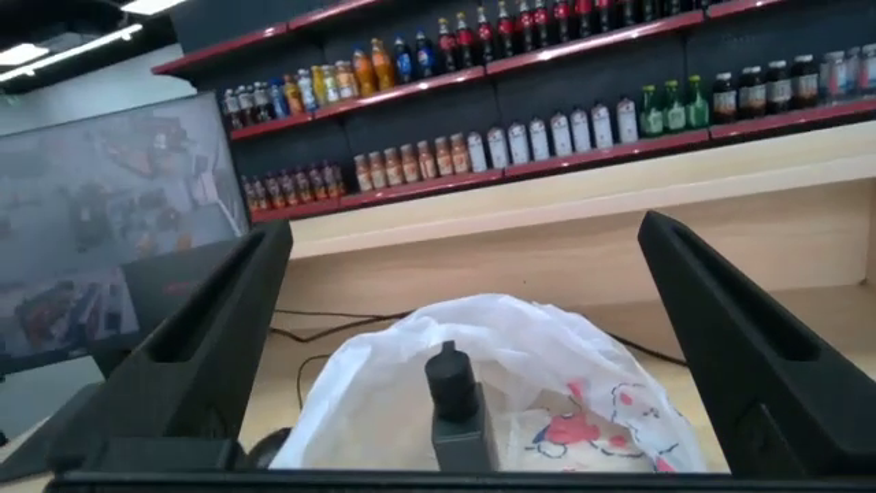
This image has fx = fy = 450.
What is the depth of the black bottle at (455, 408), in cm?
30.6
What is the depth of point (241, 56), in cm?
200.9
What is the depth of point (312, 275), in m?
0.67
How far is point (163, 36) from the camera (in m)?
2.19
